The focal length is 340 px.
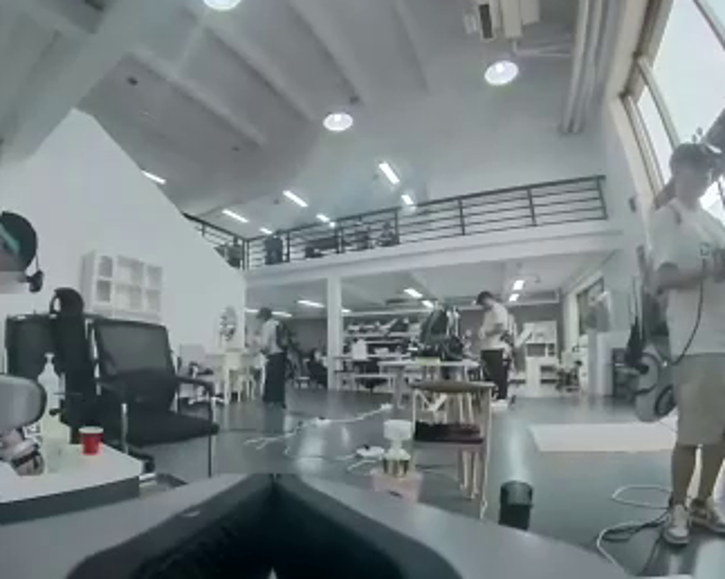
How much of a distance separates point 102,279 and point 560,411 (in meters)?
5.639

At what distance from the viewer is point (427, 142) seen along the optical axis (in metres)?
6.235

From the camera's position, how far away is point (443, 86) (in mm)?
5718

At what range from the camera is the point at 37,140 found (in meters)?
1.674

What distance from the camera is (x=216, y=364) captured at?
14.067ft

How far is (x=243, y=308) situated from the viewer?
5362mm

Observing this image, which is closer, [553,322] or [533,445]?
[533,445]

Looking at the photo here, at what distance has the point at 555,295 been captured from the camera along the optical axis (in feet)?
20.175

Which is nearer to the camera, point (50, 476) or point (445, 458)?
point (50, 476)

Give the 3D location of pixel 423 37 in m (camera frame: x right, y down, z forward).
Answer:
(1.096, -3.887, 4.759)

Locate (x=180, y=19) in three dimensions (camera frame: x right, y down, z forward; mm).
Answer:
(-2486, -4186, 3906)

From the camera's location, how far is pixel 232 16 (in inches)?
164.52

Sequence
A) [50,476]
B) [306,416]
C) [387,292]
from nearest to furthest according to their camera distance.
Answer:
[50,476] < [306,416] < [387,292]

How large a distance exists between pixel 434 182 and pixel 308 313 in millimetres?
3496

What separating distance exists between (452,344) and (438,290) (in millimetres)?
4763

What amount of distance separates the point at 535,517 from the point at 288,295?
19.898ft

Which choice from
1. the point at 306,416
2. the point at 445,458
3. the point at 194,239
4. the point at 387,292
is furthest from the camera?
the point at 387,292

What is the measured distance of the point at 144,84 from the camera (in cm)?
472.7

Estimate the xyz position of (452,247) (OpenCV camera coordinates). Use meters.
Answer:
(1.488, -0.684, 5.713)

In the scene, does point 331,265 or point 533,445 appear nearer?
point 533,445

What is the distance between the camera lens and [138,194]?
3563mm

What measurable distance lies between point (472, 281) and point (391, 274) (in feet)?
5.096

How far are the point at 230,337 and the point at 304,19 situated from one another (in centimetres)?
504.1
